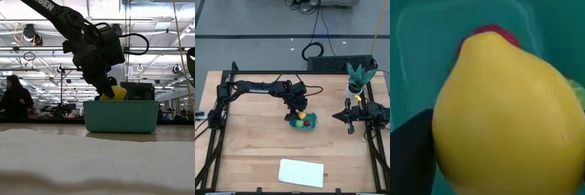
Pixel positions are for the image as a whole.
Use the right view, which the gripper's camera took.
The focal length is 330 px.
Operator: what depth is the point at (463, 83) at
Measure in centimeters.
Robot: 8.5
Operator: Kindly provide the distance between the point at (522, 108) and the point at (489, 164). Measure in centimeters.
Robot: 1.6
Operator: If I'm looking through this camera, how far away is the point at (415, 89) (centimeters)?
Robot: 16.6
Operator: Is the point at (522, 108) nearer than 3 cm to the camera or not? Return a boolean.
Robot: false
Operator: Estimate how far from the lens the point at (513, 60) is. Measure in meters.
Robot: 0.086
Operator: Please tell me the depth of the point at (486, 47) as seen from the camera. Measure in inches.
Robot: 3.4
